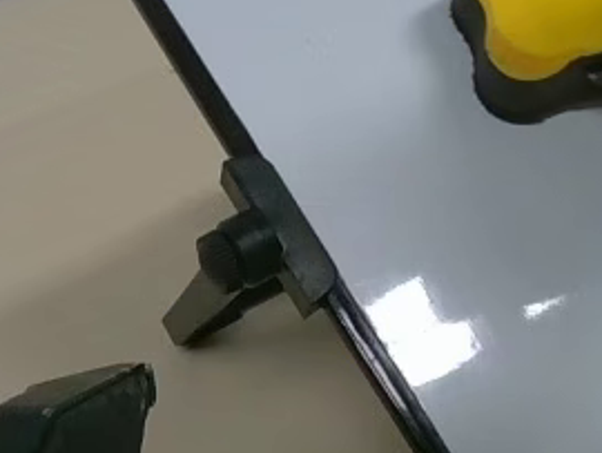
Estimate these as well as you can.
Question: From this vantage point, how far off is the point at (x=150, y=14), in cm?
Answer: Roughly 18.5 cm

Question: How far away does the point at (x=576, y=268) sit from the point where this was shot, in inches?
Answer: Roughly 6.8 in

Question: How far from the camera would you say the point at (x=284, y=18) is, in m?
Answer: Roughly 0.188 m

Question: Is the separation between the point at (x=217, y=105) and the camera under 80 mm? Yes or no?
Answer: No

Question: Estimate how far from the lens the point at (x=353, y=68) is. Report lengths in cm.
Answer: Roughly 18.6 cm

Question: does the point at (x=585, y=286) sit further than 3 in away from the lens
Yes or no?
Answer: Yes

